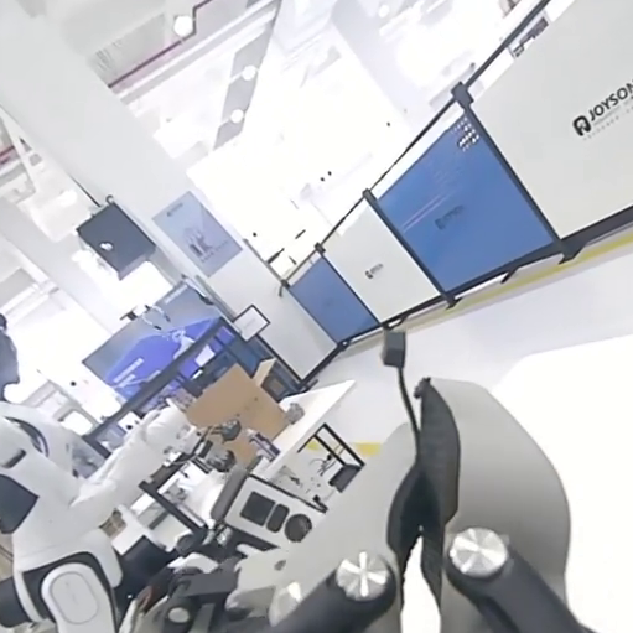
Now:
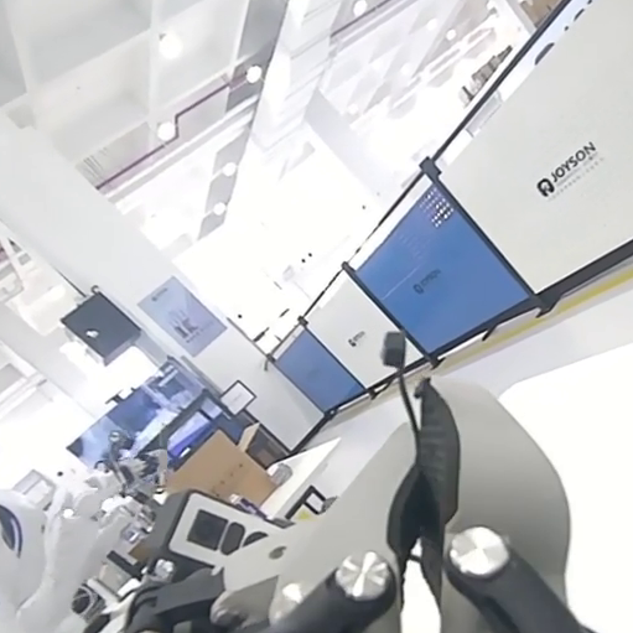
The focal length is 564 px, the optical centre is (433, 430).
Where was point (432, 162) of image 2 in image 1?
[465, 89]
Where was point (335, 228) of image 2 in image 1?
[356, 145]
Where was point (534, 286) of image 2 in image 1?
[559, 231]
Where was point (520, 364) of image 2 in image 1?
[539, 320]
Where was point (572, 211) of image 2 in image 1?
[607, 153]
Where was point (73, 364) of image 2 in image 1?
[86, 275]
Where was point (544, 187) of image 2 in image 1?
[580, 125]
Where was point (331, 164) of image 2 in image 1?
[357, 74]
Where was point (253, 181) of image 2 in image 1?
[273, 87]
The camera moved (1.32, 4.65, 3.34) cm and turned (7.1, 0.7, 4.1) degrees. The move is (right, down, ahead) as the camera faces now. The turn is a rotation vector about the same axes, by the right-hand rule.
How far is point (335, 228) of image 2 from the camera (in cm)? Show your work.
In image 1: (356, 145)
Lens distortion: small
Corrected for the turn = (356, 145) rotated by (-7.1, -0.7, -4.1) degrees = (336, 233)
Parallax in y = 233 - 228 = 5 px, too small to triangulate
Estimated depth ≈ 621.5 cm
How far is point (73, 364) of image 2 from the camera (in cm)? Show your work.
In image 1: (86, 275)
Lens distortion: too large to triangulate
Estimated depth ≈ 547.8 cm
